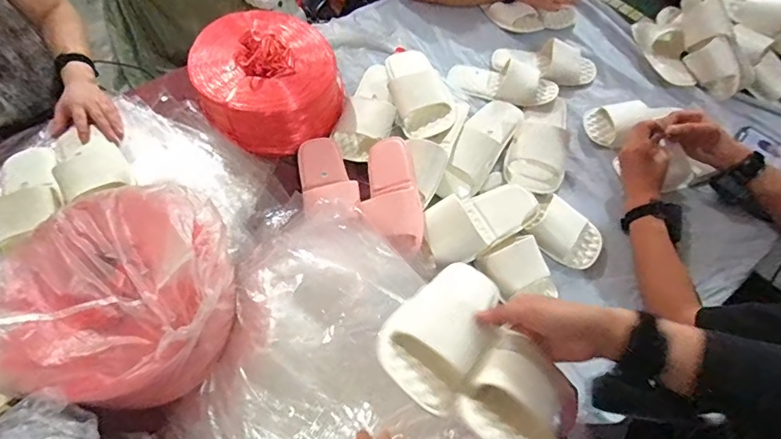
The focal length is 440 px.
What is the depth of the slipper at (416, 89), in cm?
88.5
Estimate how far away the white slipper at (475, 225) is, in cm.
75.0
